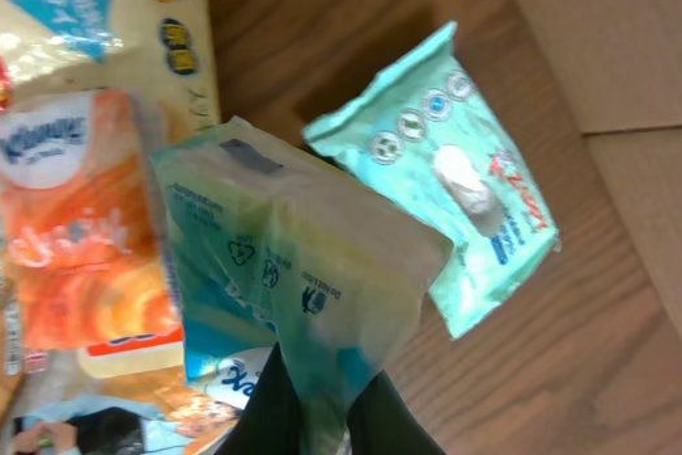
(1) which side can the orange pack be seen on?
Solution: left
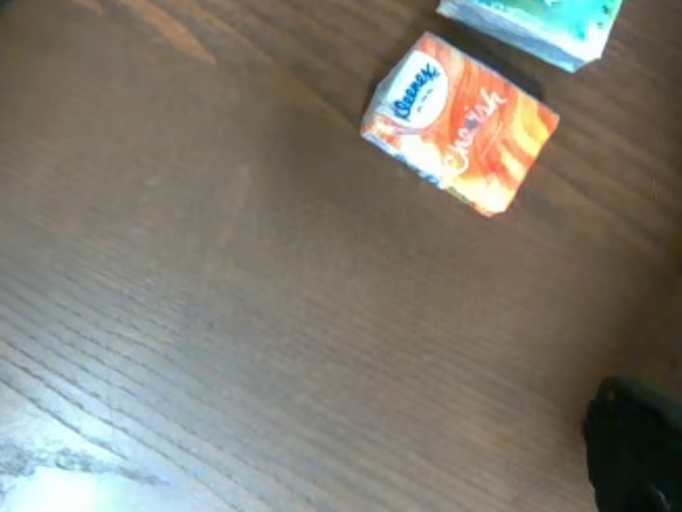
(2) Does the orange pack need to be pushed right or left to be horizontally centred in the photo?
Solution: left
